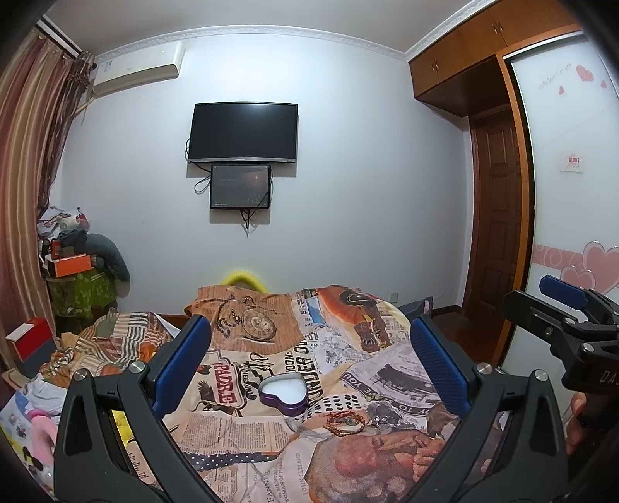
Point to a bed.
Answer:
(271, 457)

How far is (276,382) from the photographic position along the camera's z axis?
43.9 centimetres

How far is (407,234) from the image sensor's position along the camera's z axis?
6.071 ft

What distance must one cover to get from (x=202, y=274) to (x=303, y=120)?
51.74 inches

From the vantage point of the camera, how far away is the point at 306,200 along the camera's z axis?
1626 millimetres

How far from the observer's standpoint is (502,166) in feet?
4.81

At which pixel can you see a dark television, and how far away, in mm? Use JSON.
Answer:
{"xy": [243, 134], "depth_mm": 1390}

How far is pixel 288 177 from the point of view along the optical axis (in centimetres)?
157.6

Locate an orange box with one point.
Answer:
[74, 265]

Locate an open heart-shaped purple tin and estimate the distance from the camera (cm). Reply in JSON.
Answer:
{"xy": [284, 393], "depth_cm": 40.5}

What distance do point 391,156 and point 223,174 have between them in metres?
1.27

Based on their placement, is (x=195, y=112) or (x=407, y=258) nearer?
(x=195, y=112)

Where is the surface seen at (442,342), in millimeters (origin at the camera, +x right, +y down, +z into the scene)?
(58, 40, 86)

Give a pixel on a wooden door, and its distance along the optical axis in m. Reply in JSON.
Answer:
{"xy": [497, 217], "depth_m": 1.592}

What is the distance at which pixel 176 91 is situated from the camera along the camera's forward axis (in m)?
1.28

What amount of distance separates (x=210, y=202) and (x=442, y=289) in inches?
84.39

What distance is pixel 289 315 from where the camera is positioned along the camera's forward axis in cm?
91.1

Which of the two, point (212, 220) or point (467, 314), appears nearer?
point (212, 220)

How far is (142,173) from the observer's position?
1.33 metres

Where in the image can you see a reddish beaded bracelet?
(346, 421)

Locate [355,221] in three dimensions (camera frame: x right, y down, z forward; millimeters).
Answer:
(336, -206, 1729)

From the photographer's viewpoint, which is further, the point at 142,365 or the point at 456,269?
the point at 456,269

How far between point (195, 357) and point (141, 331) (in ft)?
3.59
